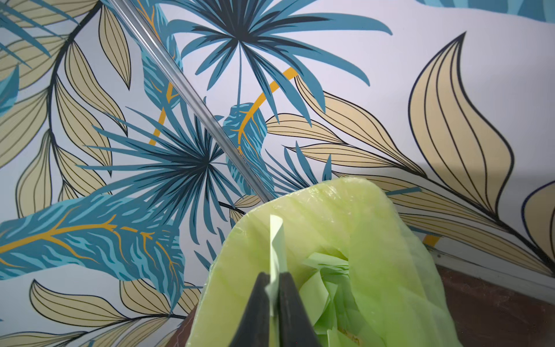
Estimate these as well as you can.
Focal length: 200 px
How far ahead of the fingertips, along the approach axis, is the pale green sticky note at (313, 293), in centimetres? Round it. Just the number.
12

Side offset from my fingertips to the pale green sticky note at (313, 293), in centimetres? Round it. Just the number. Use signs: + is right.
6

